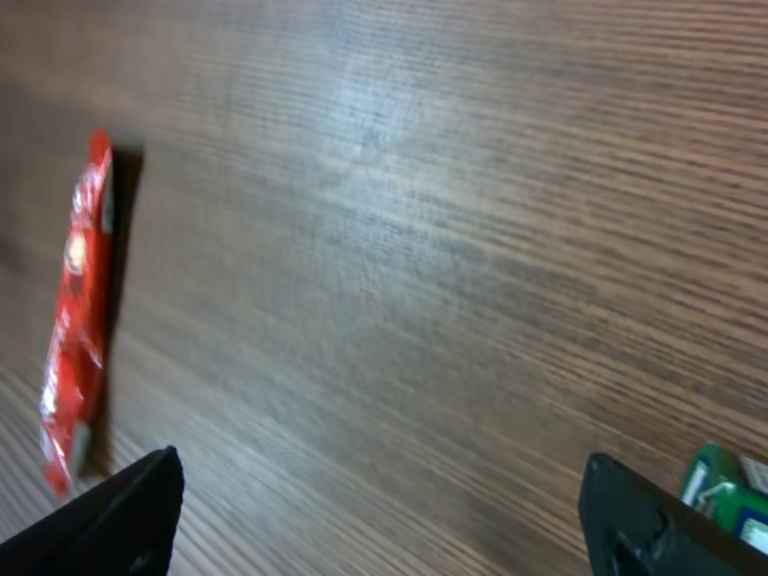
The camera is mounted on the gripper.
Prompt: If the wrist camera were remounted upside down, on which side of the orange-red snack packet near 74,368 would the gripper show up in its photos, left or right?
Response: Left.

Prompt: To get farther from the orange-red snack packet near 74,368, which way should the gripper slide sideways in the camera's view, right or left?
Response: Right.

